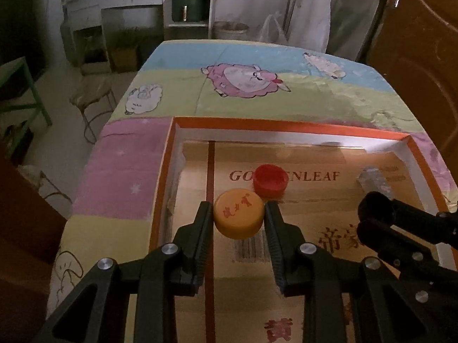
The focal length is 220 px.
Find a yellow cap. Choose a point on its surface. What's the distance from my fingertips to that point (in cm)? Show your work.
Where the fingertips would meet: at (239, 207), depth ≈ 13.1 cm
Yellow cap: at (239, 209), depth ≈ 11.5 cm
Forward = object depth − fingertip depth = 11.5 − 13.1 = -1.6 cm
Right of the fingertips ≈ 0.0 cm
Down from the fingertips ≈ -0.3 cm
Total distance = √(forward² + right² + down²) = √((-1.6)² + 0.0² + (-0.3)²) = 1.6 cm
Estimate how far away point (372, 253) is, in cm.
15.1
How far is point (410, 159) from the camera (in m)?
0.221
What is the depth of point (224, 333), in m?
0.108
